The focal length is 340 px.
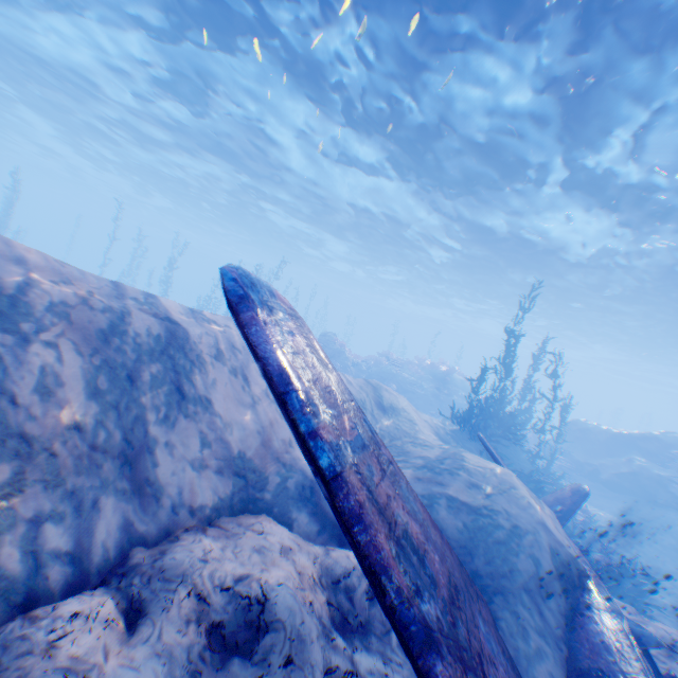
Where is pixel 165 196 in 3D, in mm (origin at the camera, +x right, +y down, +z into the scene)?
(-21044, -17312, 41188)

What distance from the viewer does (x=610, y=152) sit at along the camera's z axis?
1169 centimetres

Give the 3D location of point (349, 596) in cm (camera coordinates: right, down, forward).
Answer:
(11, 280, 367)

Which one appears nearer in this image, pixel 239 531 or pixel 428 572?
pixel 428 572

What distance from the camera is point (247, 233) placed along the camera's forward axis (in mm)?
46094

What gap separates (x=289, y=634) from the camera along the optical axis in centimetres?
277

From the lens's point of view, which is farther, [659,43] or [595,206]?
[595,206]

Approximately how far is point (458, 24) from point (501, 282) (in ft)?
75.9

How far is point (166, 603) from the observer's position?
9.30ft

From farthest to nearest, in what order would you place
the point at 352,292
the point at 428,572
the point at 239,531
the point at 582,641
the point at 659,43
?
the point at 352,292 > the point at 659,43 > the point at 582,641 > the point at 239,531 > the point at 428,572

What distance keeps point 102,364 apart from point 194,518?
2.10 meters

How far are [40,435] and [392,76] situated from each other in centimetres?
1395

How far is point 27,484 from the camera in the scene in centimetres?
302

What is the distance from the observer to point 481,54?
985 centimetres

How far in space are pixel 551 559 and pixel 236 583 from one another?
5.13 meters

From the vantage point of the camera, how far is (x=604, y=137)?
1118cm

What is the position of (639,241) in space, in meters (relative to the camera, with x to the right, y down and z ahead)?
(14.41, -4.70, 16.27)

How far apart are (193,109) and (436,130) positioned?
1359cm

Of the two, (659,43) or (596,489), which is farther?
(596,489)

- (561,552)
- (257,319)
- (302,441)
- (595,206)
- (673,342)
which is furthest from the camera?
(673,342)

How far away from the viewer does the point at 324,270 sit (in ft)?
176

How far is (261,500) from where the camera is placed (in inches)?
185

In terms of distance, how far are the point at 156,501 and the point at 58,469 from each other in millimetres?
1007
